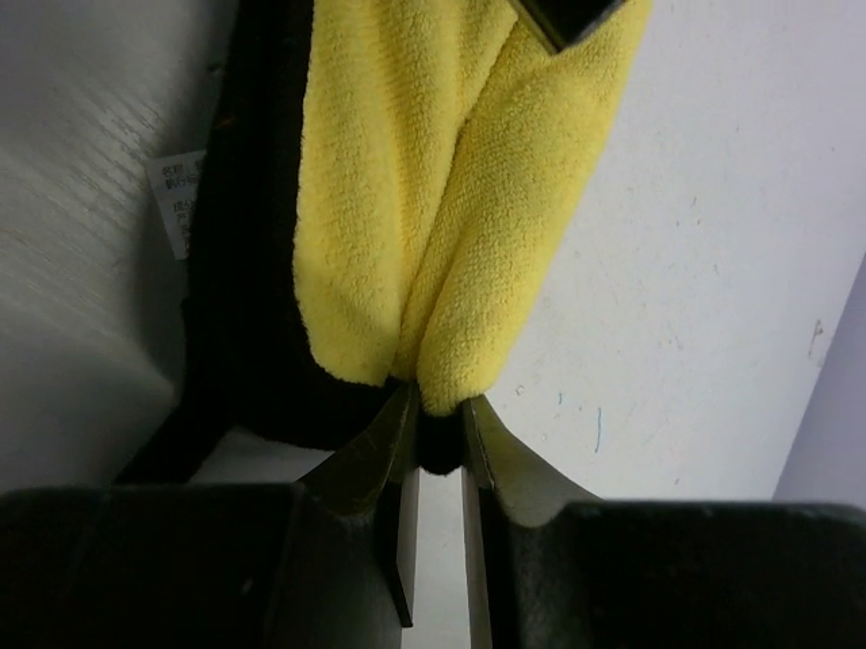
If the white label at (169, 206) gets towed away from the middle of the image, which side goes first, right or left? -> left
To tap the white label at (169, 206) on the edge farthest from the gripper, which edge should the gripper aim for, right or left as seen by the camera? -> left
